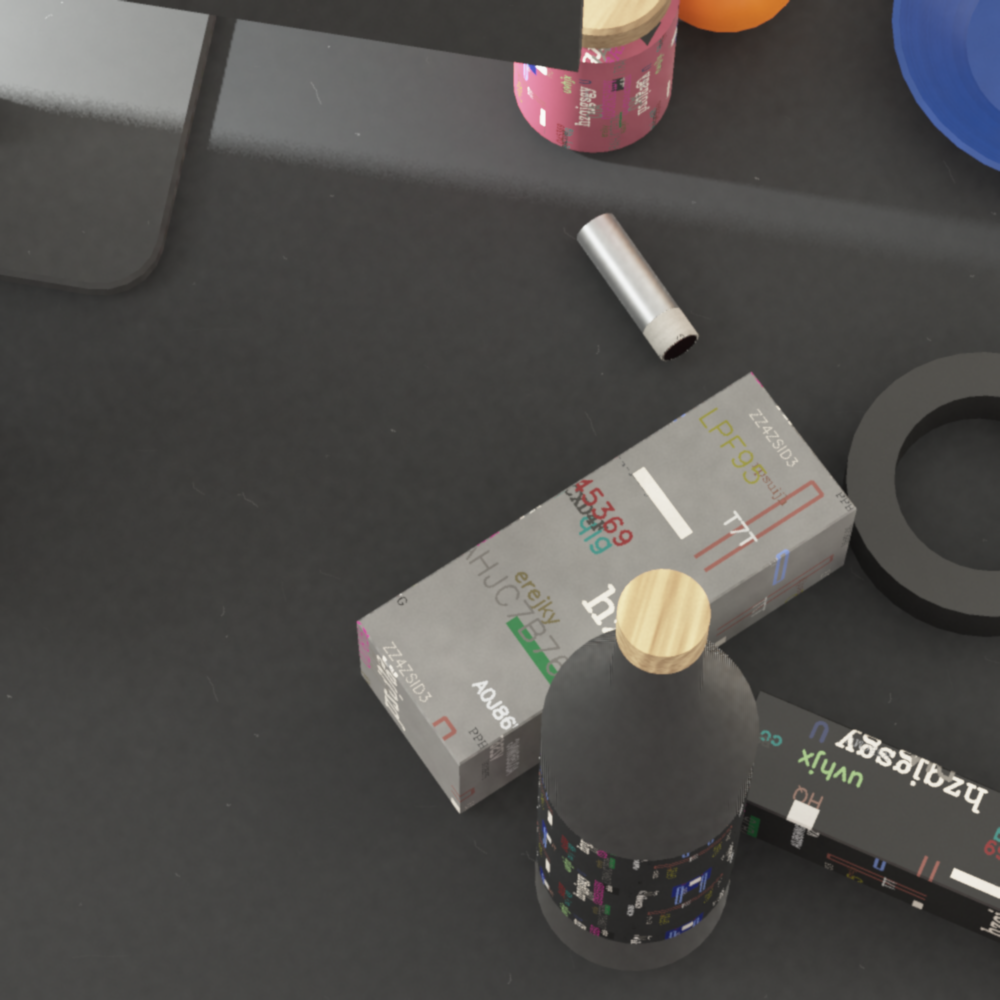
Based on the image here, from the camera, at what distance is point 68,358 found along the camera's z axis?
5.363 ft

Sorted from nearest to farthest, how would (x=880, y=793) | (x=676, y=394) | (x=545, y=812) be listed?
(x=545, y=812), (x=880, y=793), (x=676, y=394)

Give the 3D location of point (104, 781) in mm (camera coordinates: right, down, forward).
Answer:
(-156, 111, 1567)

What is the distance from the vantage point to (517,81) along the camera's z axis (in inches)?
65.20

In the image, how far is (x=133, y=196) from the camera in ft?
5.417

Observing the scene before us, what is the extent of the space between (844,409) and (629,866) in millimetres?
292

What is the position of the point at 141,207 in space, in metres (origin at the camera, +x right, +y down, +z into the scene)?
(-0.149, -0.122, 1.649)

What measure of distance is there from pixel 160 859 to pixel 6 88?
34.3cm

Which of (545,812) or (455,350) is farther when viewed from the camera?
(455,350)

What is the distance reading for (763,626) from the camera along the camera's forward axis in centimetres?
159.2

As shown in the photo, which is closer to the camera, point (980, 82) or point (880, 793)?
point (880, 793)

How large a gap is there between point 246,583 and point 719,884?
0.804ft

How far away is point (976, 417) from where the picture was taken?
5.330 feet

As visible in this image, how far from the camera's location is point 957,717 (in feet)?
5.178

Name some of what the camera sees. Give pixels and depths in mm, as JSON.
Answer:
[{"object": "box", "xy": [574, 566], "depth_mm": 1534}, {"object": "bottle", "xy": [643, 781], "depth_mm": 1349}]

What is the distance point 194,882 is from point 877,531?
0.999 ft

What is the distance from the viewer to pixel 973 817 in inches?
59.90

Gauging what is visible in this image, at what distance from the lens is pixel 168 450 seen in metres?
1.620
